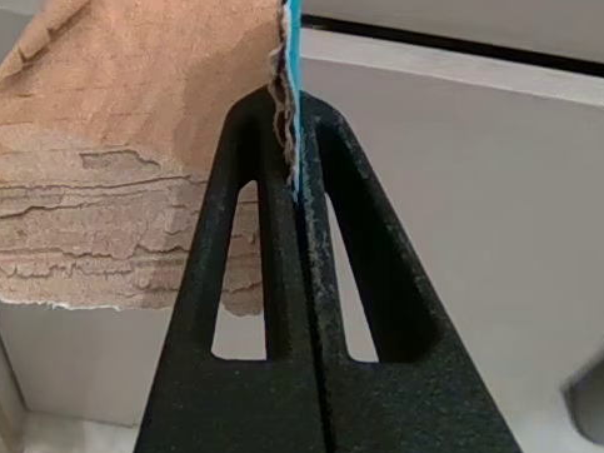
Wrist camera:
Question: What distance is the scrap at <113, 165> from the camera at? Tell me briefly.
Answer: In this image, the depth of the scrap at <113, 165> is roughly 14.4cm.

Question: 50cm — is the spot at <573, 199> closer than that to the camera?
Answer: yes

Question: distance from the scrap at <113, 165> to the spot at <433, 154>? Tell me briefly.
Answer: Measured point to point, the scrap at <113, 165> and the spot at <433, 154> are 27.4cm apart.

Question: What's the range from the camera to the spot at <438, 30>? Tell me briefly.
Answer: The depth of the spot at <438, 30> is 34.1cm.

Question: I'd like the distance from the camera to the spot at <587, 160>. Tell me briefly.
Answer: The spot at <587, 160> is at a depth of 40.1cm.

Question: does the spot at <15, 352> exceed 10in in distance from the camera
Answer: yes

